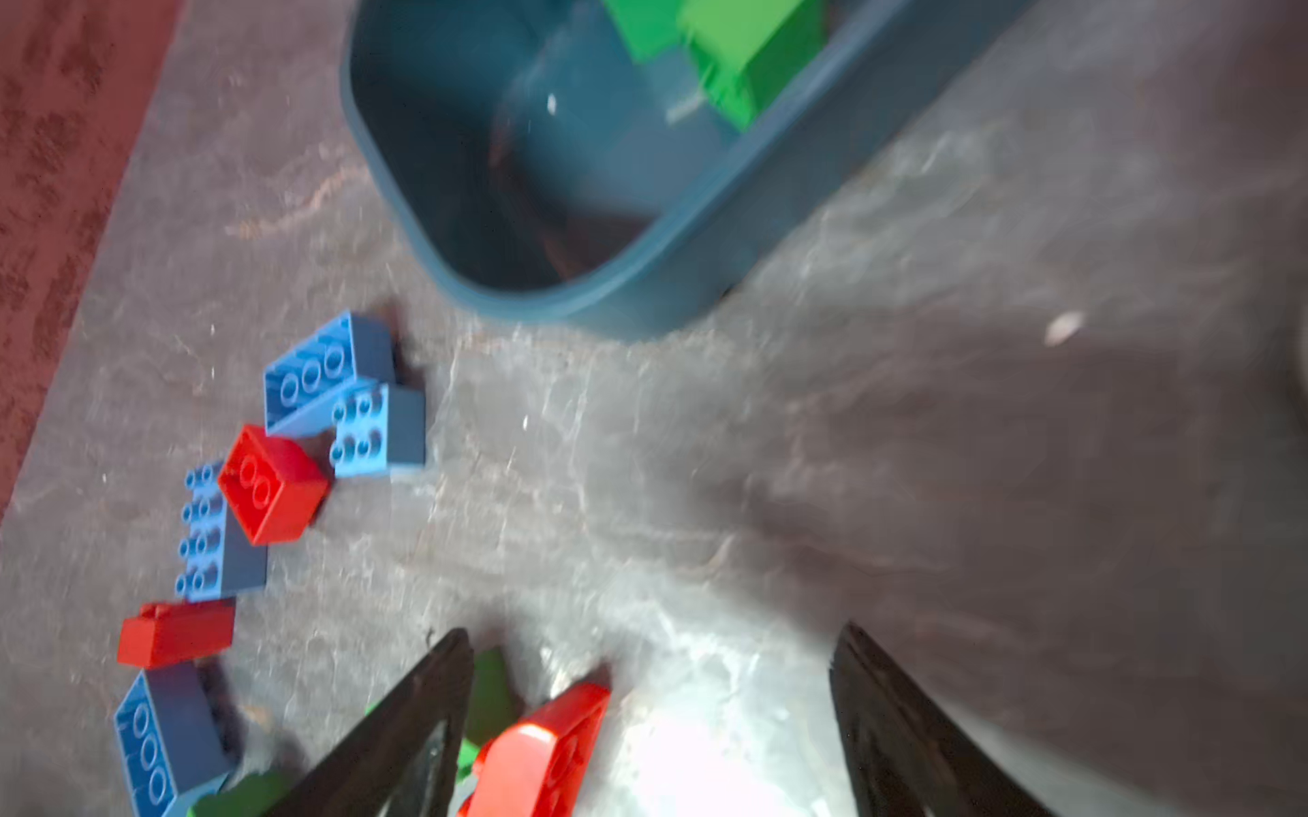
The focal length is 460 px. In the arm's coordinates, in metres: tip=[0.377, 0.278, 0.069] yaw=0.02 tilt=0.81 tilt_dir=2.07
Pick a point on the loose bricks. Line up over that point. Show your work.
Loose bricks: pixel (273, 484)
Where the gripper would land: (717, 608)
Gap right in the image ≈ -0.201 m
Gap up in the image ≈ 0.040 m
Image right, in the arm's axes = (cos(yaw), sin(yaw)) = (cos(0.02), sin(0.02)) = (1.000, 0.020)
Image up, in the arm's axes = (-sin(yaw), cos(yaw)) = (-0.020, 1.000)
Move = gap right * image right + gap up * image up = -0.201 * (1.000, 0.020) + 0.040 * (-0.020, 1.000) = (-0.202, 0.036) m
New position = tip + move = (0.377, 0.278) + (-0.202, 0.036) = (0.175, 0.314) m
Distance to move = sqrt((-0.202)^2 + 0.036^2) = 0.205 m
Lined up before moving (within 0.02 m)? 0.205 >= 0.02, so no
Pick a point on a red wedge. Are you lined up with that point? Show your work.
Red wedge: pixel (546, 743)
Where the gripper would land: (717, 608)
Gap right in the image ≈ -0.041 m
Gap up in the image ≈ -0.029 m
Image right, in the arm's axes = (cos(yaw), sin(yaw)) = (cos(0.02), sin(0.02)) = (1.000, 0.020)
Image up, in the arm's axes = (-sin(yaw), cos(yaw)) = (-0.020, 1.000)
Move = gap right * image right + gap up * image up = -0.041 * (1.000, 0.020) + (-0.029) * (-0.020, 1.000) = (-0.040, -0.030) m
New position = tip + move = (0.377, 0.278) + (-0.040, -0.030) = (0.337, 0.248) m
Distance to move = sqrt((-0.040)^2 + (-0.030)^2) = 0.050 m
Lined up (within 0.02 m)? 0.050 >= 0.02, so no
